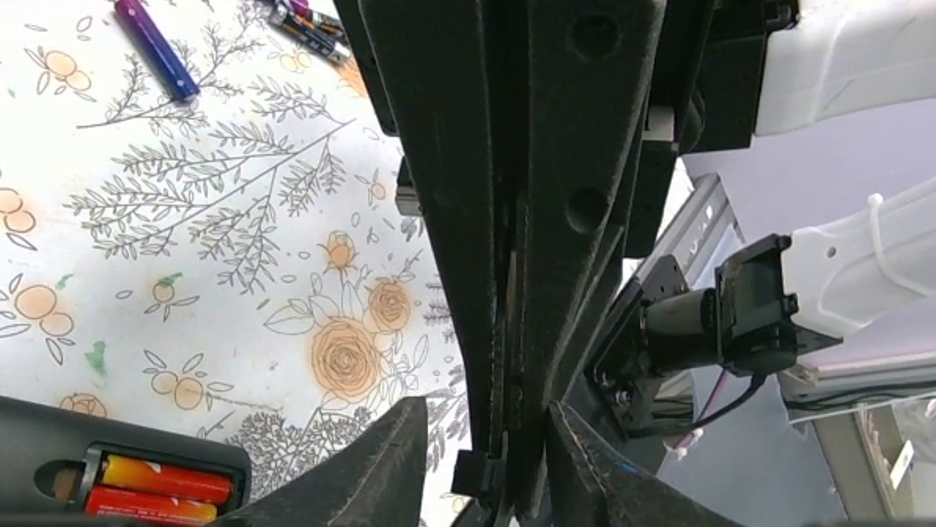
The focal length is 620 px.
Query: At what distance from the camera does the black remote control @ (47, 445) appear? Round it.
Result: It's 19 cm away.
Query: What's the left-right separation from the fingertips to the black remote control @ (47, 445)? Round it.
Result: About 14 cm to the left.
